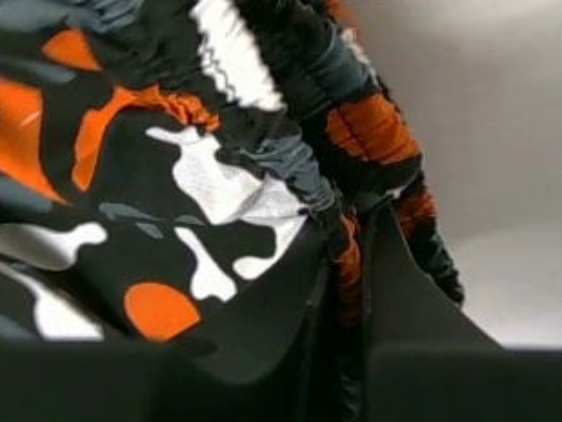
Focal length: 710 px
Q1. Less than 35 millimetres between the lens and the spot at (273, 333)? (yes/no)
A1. No

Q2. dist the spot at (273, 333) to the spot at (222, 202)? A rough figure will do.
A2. 74 millimetres

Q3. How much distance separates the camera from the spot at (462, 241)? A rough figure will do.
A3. 192 millimetres

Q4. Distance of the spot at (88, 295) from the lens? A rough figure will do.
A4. 196 millimetres

